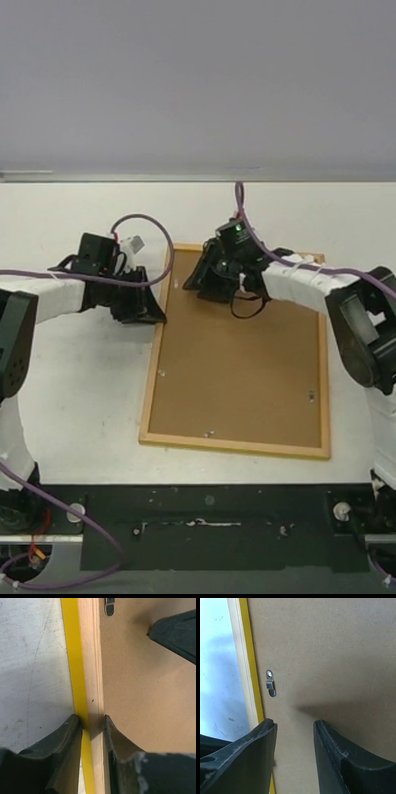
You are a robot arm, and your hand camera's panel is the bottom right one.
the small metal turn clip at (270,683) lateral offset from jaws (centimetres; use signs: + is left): 2
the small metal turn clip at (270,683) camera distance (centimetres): 17
